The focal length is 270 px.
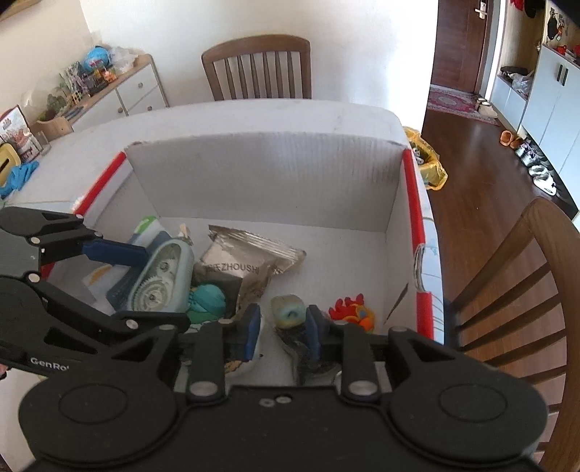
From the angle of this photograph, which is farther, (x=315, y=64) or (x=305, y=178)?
(x=315, y=64)

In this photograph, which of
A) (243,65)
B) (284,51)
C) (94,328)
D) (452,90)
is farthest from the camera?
(452,90)

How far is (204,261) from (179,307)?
48mm

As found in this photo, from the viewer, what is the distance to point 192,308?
7.59 inches

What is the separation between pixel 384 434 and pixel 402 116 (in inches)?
52.54

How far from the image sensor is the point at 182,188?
10.74 inches

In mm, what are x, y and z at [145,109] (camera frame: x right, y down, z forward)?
(-658, -657, 1035)

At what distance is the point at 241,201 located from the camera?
0.276m

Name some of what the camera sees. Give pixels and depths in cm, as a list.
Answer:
- box [268,182]: 24.7 cm
- dispenser [160,276]: 19.7 cm
- red-orange toy [353,312]: 20.4 cm

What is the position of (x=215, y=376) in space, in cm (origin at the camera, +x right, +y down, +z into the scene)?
(-1.7, 3.2, 6.1)

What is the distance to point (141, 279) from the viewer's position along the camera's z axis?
198mm

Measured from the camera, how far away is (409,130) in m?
1.089

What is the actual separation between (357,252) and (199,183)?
0.571ft

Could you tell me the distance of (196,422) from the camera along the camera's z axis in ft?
0.147

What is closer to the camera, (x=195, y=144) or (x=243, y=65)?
(x=195, y=144)

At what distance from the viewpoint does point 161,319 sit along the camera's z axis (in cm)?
14.6

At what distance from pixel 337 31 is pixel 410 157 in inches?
40.38

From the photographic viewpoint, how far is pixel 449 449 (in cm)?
3.2
